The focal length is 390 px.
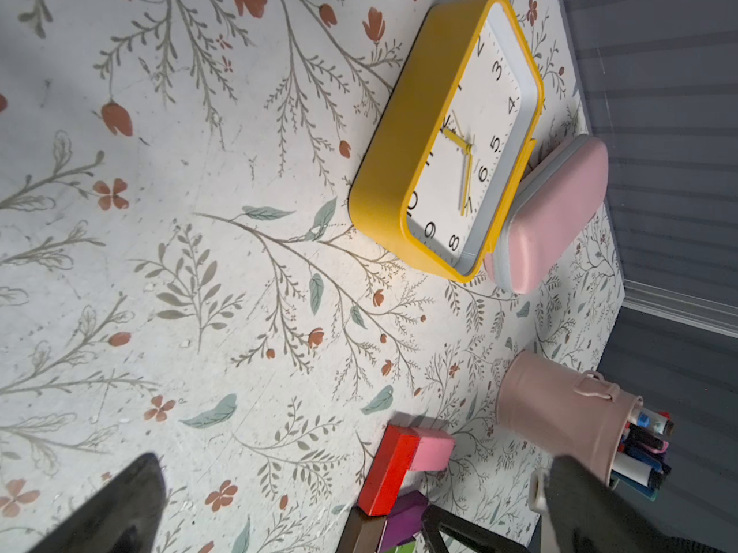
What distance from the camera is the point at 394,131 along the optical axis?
215 mm

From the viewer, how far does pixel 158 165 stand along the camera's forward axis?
152 millimetres

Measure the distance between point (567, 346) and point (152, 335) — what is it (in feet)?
1.82

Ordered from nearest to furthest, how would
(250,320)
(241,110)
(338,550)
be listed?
(241,110), (250,320), (338,550)

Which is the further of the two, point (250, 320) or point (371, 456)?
point (371, 456)

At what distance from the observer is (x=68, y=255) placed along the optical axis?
5.47 inches

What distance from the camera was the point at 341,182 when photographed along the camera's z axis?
218 millimetres

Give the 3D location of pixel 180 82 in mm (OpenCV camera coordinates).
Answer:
(-75, -73, 149)

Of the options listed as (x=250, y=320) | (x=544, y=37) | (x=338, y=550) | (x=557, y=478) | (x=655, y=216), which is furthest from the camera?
(x=655, y=216)

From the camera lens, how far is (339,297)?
0.781ft

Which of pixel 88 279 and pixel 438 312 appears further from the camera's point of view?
pixel 438 312

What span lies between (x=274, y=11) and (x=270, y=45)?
1.4 centimetres

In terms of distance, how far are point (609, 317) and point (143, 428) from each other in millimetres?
738

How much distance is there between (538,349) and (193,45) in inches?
18.66

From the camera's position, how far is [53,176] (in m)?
0.13

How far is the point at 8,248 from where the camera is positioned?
0.13 metres

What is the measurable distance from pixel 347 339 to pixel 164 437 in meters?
0.11

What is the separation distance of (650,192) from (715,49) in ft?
0.75

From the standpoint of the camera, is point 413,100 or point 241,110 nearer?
point 241,110

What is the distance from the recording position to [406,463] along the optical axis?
1.018 ft

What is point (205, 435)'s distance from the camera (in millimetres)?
198

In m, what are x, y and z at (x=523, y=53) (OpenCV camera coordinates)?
(0.098, -0.134, 0.244)

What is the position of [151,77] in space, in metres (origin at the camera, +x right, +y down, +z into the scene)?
(-0.083, -0.071, 0.142)
